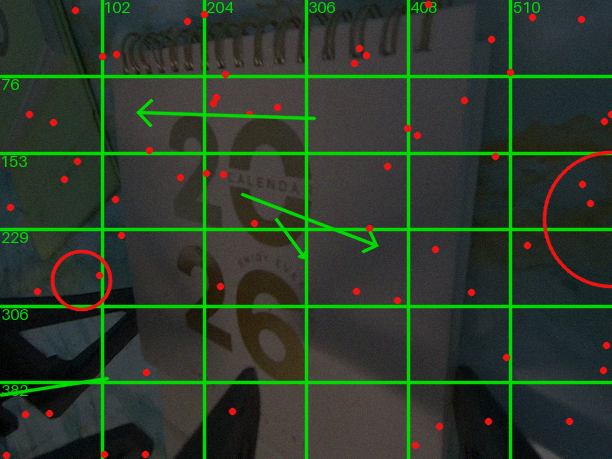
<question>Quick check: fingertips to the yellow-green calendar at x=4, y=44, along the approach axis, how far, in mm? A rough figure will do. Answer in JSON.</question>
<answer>{"value_mm": 172}</answer>
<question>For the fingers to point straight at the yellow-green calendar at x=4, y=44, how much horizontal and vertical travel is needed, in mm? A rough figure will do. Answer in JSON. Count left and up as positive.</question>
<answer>{"left_mm": 219, "up_mm": 65}</answer>
